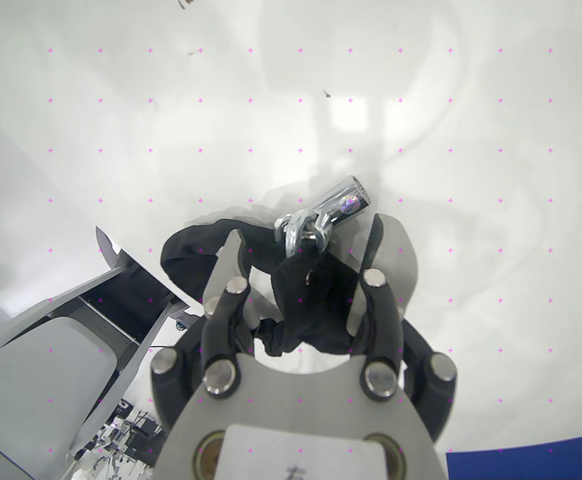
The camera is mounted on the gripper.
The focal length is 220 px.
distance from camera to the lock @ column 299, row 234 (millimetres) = 111
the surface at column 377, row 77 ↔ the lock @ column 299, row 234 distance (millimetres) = 74
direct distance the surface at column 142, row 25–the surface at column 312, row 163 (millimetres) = 105
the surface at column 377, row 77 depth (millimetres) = 85
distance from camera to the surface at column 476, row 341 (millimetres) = 146
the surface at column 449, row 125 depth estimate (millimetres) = 88
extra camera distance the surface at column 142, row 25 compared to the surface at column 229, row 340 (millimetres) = 23
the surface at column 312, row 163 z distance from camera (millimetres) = 109
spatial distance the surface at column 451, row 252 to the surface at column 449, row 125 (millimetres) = 65
